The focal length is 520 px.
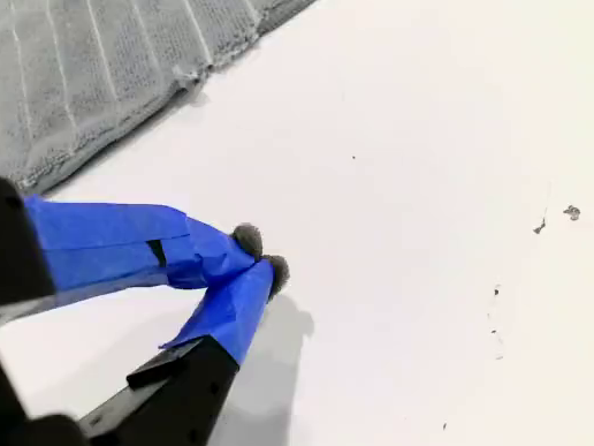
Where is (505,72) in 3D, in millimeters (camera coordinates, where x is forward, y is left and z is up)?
(155, -63, 45)

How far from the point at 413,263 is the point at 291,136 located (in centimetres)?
6.6

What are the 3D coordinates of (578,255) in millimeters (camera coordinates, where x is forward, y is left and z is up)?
(128, -70, -8)

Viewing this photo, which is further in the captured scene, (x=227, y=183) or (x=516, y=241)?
(x=227, y=183)

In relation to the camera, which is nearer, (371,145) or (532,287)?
(532,287)

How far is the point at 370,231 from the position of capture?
157mm

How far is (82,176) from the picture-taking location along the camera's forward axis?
0.23 meters

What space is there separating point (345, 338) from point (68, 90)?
19.0cm

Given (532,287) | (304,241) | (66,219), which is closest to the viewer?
(66,219)

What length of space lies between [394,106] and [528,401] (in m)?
0.10

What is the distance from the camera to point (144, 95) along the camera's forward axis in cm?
22.3

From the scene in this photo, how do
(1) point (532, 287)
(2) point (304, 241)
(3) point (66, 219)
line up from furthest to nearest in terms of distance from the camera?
(2) point (304, 241) → (1) point (532, 287) → (3) point (66, 219)

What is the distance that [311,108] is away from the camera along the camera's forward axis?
0.18 metres

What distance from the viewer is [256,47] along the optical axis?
8.27 inches

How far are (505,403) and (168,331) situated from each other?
0.354 feet

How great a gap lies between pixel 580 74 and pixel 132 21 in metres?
0.20

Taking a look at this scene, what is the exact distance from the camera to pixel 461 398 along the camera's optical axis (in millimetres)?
129

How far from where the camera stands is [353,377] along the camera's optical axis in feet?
0.47

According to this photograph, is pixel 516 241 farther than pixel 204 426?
Yes

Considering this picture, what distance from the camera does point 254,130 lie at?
194mm

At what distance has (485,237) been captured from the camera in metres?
0.14

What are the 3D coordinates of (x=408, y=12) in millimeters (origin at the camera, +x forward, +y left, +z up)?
(180, -39, 73)

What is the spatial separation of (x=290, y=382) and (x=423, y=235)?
0.187 ft
